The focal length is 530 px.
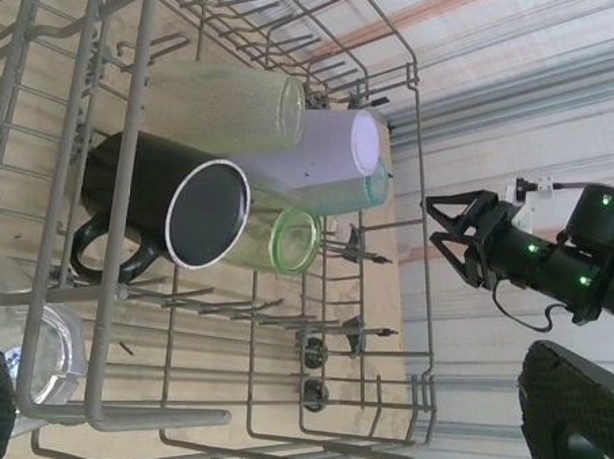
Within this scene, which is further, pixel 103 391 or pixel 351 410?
pixel 351 410

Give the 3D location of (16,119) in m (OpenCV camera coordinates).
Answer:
(-0.217, -0.082, 0.372)

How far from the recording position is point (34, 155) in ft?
1.255

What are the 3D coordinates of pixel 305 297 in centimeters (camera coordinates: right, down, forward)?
(-0.3, 7.8, 63.0)

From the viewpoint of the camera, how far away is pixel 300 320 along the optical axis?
1.738 ft

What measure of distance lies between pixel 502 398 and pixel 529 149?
1.368 ft

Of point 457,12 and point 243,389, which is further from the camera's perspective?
point 457,12

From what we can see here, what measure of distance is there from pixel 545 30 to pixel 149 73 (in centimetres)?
64.1

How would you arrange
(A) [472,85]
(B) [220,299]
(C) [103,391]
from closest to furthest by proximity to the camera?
(C) [103,391] → (B) [220,299] → (A) [472,85]

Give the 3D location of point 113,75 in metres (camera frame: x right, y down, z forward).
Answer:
(-0.167, -0.133, 0.434)

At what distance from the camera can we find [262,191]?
0.476 metres

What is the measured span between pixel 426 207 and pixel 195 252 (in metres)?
0.368

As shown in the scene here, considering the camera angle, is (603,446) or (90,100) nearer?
(603,446)

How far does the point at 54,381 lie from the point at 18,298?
0.069m

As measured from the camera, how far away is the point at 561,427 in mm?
89

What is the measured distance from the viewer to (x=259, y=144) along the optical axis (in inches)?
16.15

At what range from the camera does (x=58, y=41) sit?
1.352 ft

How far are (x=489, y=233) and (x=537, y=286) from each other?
7.2cm

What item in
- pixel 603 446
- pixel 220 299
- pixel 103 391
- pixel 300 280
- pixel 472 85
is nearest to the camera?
pixel 603 446

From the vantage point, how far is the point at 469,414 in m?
0.914

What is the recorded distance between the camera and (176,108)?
405 millimetres

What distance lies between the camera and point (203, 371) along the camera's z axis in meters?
0.496

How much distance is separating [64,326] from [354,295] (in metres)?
0.581
